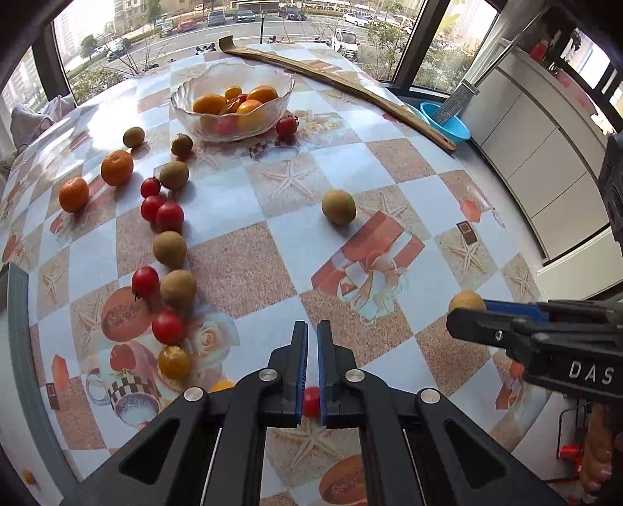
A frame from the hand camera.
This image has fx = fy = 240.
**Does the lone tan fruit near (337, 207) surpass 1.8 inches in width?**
no

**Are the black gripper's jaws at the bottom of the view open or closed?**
Nearly closed, with a narrow gap

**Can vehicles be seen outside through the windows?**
Yes, several vehicles

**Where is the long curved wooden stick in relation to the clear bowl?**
The wooden stick lies on the table just behind the clear bowl.

